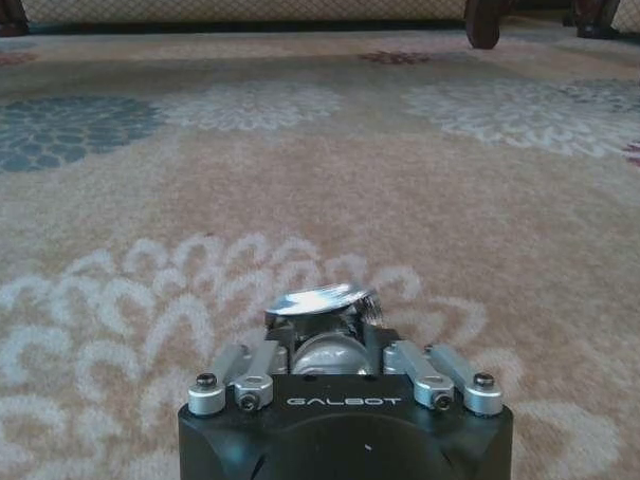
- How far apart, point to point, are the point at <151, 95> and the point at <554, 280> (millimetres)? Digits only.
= 744
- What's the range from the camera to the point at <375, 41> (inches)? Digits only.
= 55.1
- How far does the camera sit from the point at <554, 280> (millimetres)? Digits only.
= 320
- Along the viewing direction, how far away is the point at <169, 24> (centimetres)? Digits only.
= 153.1
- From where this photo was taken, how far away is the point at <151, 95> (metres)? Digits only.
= 0.779
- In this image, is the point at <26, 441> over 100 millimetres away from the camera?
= yes
